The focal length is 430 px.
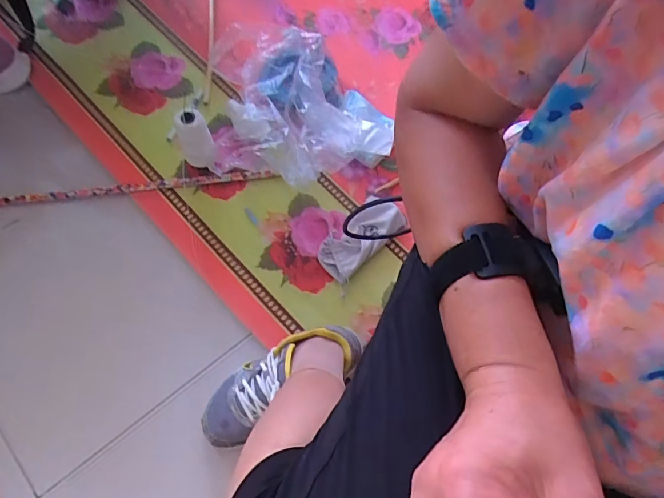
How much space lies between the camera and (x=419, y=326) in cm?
29.2

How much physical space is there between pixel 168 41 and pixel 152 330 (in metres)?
0.587

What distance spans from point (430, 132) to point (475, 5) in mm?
96

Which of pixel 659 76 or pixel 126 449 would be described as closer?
pixel 659 76

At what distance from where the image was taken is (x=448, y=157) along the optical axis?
29.5 centimetres

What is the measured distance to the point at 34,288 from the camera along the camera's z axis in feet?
2.125

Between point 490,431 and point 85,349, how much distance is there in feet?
2.026

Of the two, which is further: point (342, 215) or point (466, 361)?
point (342, 215)

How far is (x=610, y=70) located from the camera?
19.7 centimetres

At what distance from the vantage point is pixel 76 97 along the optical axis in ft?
2.649

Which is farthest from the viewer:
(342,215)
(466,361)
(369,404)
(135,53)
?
(135,53)

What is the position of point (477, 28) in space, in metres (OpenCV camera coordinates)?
(0.076, -0.115, 0.227)

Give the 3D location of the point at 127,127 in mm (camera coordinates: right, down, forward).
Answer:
(-370, -220, 786)

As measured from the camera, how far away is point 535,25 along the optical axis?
217 mm

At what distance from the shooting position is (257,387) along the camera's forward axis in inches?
23.32

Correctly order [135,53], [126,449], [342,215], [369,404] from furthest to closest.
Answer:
[135,53]
[342,215]
[126,449]
[369,404]

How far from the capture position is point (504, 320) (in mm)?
241

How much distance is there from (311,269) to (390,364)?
1.405 feet

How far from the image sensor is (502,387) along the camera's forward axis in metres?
0.223

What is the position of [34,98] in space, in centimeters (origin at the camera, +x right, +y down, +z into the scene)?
(-55.1, -27.9, 80.3)

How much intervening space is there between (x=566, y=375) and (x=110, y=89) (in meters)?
0.869

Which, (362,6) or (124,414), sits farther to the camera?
(362,6)

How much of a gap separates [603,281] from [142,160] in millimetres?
744
